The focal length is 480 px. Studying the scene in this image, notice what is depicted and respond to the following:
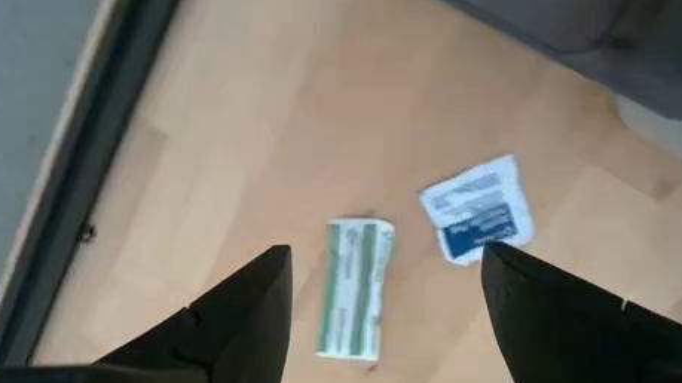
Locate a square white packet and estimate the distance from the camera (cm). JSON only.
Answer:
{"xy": [477, 207], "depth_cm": 24.4}

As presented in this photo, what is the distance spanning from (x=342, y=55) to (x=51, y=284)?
0.611 feet

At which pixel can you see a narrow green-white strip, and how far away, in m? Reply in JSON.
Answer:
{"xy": [354, 288], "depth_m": 0.260}

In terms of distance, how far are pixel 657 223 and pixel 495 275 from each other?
20.1 centimetres

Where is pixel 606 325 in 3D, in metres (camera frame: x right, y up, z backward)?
(0.037, -0.019, -0.068)

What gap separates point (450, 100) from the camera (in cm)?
22.4

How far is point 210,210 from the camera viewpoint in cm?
24.3

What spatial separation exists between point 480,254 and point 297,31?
14.5cm

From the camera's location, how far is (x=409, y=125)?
22.8 centimetres

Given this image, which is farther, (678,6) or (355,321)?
(355,321)

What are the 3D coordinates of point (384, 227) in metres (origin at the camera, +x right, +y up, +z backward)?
(0.022, -0.018, -0.248)

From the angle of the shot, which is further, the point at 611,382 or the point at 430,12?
the point at 430,12

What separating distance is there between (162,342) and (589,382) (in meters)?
0.06

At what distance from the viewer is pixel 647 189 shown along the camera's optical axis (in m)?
0.24

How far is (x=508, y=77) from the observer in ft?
0.72

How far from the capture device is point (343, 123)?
227 mm

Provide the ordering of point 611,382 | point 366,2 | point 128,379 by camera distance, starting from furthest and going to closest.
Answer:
point 366,2 → point 611,382 → point 128,379

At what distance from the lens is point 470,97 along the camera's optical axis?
0.22 metres

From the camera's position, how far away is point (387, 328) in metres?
0.27
